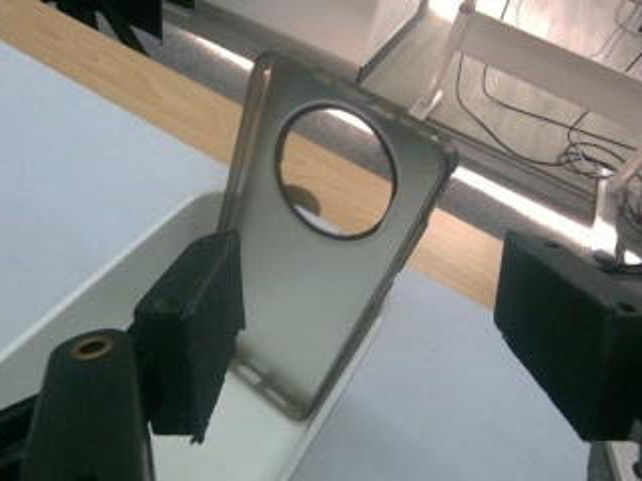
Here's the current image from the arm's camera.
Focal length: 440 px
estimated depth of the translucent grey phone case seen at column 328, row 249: 17.7cm
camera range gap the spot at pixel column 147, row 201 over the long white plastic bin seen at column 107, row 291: 14.5cm
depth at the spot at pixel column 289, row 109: 15.7cm
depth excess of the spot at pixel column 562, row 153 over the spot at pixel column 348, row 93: 153.6cm
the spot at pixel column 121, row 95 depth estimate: 41.3cm
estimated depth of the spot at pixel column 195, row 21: 174.5cm
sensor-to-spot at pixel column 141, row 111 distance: 40.3cm
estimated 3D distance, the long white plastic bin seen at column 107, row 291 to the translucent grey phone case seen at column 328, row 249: 8.6cm
